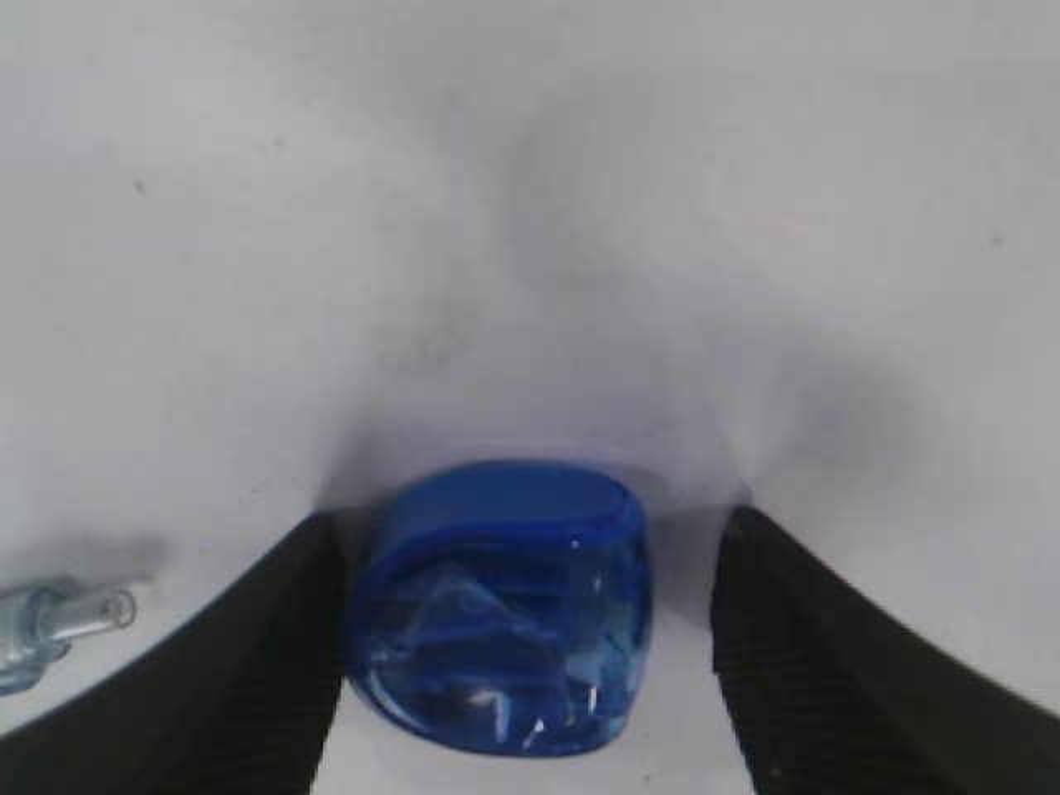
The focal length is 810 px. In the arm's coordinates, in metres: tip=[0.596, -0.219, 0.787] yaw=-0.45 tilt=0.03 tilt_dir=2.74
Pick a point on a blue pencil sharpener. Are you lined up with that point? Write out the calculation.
Blue pencil sharpener: pixel (499, 621)
Spot straight below the gripper: (525, 535)
Gap right in the picture ≈ -0.003 m
Gap up in the picture ≈ 0.003 m
Picture right, in the arm's axes = (cos(yaw), sin(yaw)) = (cos(-0.45), sin(-0.45)) = (0.900, -0.435)
Picture up, in the arm's axes = (-sin(yaw), cos(yaw)) = (0.435, 0.900)
Move = gap right × picture right + gap up × picture up = -0.003 × (0.900, -0.435) + 0.003 × (0.435, 0.900) = (-0.001, 0.004) m
Target = tip + move = (0.596, -0.219) + (-0.001, 0.004) = (0.595, -0.215) m
Distance to move = √((-0.001)² + 0.004²) = 0.004 m
Lined up (within 0.02 m)? 0.004 < 0.02, so yes
